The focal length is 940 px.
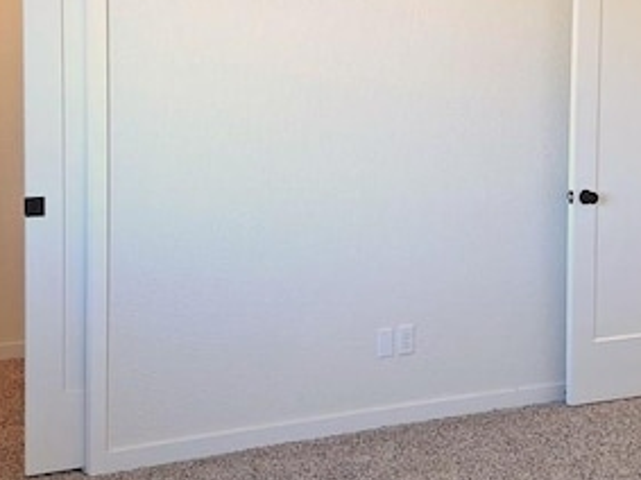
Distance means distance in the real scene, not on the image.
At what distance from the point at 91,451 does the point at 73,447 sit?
0.08 metres

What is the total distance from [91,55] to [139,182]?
0.47m

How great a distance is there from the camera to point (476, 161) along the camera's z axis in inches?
153

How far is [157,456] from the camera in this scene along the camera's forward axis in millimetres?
3448

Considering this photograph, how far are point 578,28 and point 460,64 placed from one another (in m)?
0.54

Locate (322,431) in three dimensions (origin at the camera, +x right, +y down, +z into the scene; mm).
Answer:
(9, 732, 3722)

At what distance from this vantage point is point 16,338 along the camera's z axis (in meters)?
4.88

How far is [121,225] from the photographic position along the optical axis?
328 centimetres

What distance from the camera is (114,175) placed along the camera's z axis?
128 inches

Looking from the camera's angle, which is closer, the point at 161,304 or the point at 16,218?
the point at 161,304

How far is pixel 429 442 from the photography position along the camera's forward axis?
3.67 metres

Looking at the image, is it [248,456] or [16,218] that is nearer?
[248,456]

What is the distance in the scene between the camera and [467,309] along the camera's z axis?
3.96 metres

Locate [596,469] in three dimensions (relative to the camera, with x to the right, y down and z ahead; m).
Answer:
(0.97, 0.80, 3.41)

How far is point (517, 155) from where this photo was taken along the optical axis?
397cm

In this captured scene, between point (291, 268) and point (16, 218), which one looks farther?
point (16, 218)

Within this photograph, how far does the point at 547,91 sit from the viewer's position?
13.1 ft

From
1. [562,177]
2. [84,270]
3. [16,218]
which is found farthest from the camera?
[16,218]

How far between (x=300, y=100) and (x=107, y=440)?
4.58 feet

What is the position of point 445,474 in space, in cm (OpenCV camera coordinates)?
(43, 81, 337)

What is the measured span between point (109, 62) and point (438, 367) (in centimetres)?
182

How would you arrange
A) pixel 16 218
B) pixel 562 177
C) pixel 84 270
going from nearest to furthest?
1. pixel 84 270
2. pixel 562 177
3. pixel 16 218

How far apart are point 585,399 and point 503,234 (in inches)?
31.5
